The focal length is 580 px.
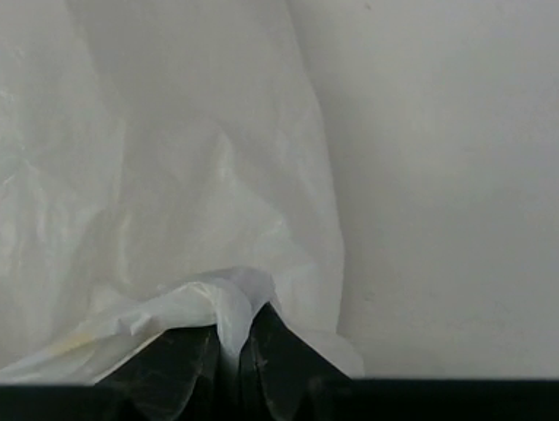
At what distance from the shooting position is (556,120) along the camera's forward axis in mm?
322

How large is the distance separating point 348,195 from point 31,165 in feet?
0.564

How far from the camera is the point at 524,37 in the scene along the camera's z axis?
0.335 m

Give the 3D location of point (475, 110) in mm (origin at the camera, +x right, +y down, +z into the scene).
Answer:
(108, -56, 329)

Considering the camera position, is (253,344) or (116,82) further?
(116,82)

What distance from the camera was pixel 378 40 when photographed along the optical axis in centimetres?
34.4

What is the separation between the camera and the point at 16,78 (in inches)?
11.81

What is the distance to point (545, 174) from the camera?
0.316 metres

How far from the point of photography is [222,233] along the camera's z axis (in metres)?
0.287

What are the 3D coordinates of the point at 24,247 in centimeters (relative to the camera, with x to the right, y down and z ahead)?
(-13.0, 1.9, 28.2)

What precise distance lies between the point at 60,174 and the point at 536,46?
270 mm

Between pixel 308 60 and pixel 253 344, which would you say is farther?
pixel 308 60

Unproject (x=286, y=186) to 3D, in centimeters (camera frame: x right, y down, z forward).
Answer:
(0.3, -1.3, 30.3)

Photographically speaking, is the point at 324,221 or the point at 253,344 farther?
the point at 324,221

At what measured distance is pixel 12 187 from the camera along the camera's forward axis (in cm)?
29.1

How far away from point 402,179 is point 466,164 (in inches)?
1.38

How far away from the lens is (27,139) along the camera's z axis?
0.294 metres

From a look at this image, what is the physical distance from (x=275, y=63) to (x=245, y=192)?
0.287 ft

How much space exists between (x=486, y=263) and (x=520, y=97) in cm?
9.5

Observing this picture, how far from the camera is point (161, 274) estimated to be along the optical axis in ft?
0.920

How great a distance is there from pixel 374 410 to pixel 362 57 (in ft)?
1.073
